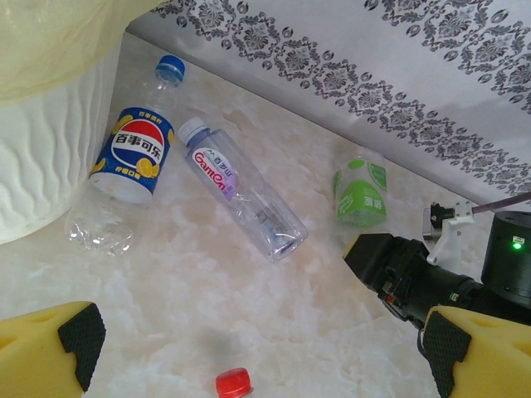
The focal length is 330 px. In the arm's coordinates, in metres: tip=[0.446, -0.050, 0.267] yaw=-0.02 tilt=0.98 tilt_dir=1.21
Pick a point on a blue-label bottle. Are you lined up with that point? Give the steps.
Blue-label bottle: pixel (133, 157)
Spot straight below the gripper: (138, 343)
Gap right in the image ≈ -0.037 m
Gap up in the image ≈ 0.151 m
Image right, in the arm's axes = (cos(yaw), sin(yaw)) = (cos(-0.02), sin(-0.02)) = (1.000, -0.020)
Image up, in the arm's axes = (-sin(yaw), cos(yaw)) = (0.020, 1.000)
Move = gap right × image right + gap up × image up = -0.037 × (1.000, -0.020) + 0.151 × (0.020, 1.000) = (-0.034, 0.152) m
Target = tip + move = (0.446, -0.050) + (-0.034, 0.152) = (0.412, 0.102) m
Length of the move = √((-0.034)² + 0.152²) = 0.156 m
Lined up (within 0.02 m)? 0.156 ≥ 0.02, so no
